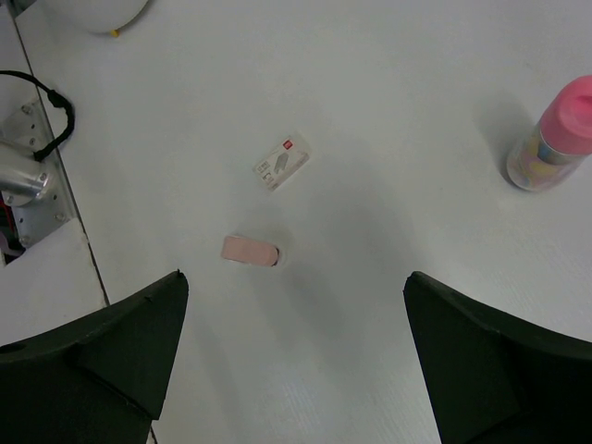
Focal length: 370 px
distance camera the pink eraser at (243, 250)
No need to be exact. -> Roughly 0.36 meters
How wide does the hand have to open to take the pink eraser at (243, 250)? No need to be exact. -> Roughly 0.02 meters
